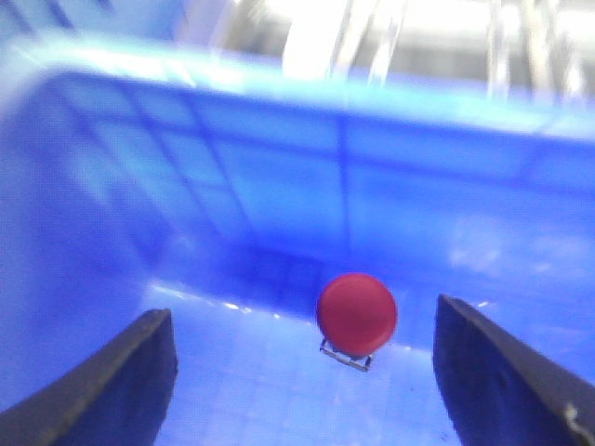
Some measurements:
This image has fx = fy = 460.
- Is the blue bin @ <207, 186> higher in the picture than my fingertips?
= yes
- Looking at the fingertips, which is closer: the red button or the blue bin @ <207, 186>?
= red button
